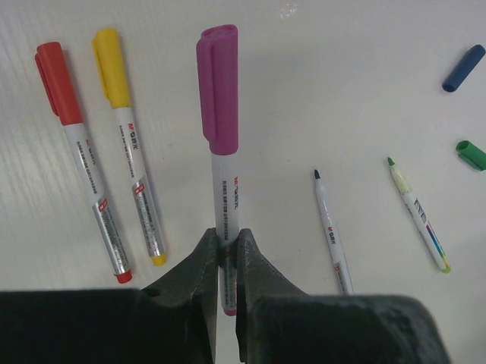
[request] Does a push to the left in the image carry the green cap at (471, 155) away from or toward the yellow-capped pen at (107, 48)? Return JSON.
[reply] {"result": "toward"}
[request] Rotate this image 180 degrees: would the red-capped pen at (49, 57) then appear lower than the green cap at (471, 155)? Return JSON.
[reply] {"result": "yes"}
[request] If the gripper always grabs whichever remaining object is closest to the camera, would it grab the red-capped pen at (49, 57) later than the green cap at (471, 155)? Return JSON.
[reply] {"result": "no"}
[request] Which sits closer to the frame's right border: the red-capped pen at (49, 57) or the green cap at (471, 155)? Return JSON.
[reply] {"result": "the green cap"}
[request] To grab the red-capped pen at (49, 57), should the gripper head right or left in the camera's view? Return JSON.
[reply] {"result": "left"}
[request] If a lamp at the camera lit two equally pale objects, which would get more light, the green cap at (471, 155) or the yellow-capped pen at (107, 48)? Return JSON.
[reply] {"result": "the yellow-capped pen"}
